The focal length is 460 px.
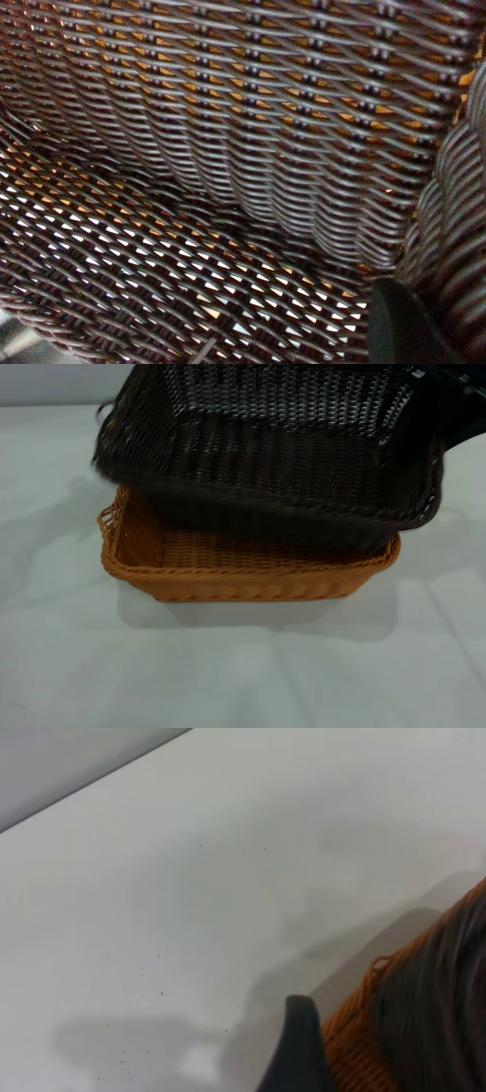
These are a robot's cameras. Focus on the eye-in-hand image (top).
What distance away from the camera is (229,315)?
23.0cm
